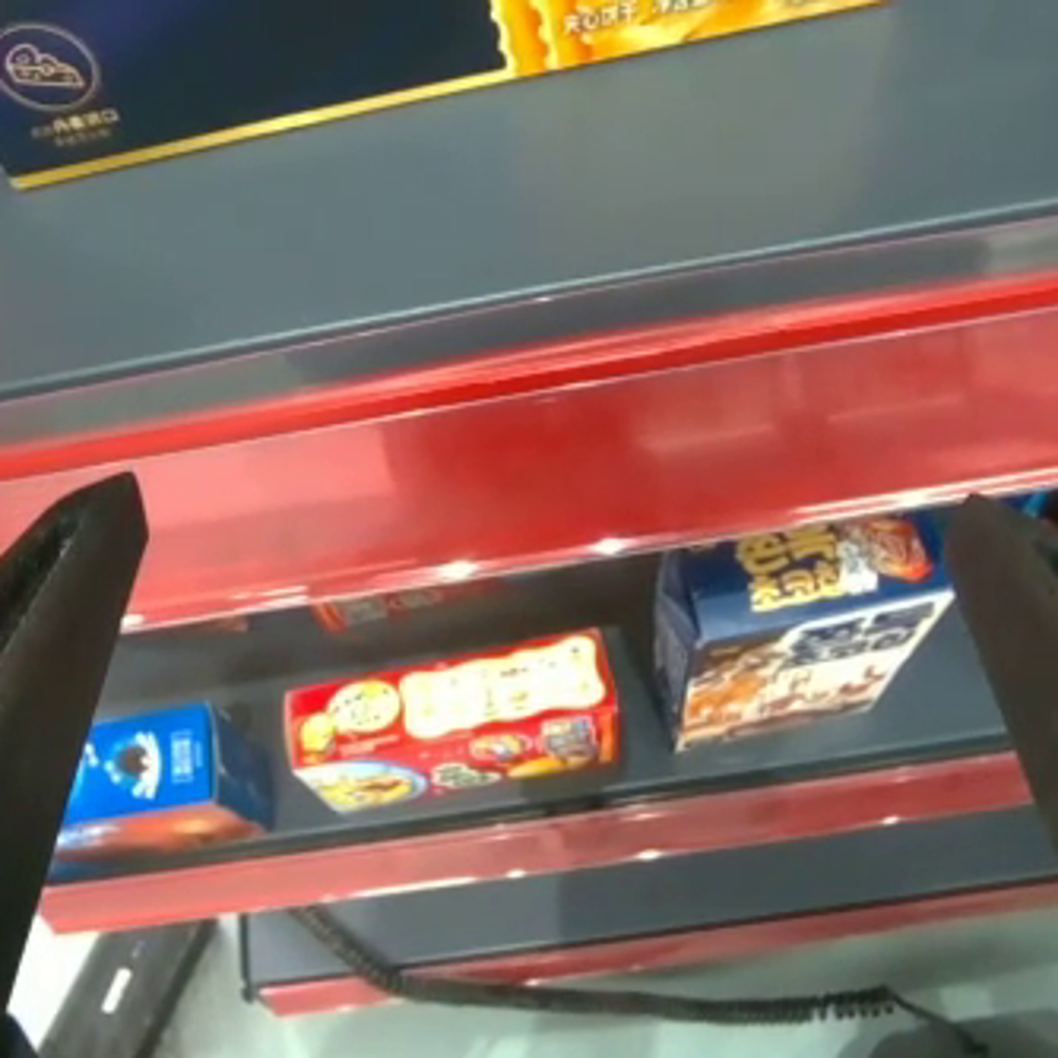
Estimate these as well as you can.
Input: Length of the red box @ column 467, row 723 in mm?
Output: 144
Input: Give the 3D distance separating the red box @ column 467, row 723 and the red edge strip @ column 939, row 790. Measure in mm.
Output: 251
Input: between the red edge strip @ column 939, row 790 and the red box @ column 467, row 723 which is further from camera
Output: red edge strip
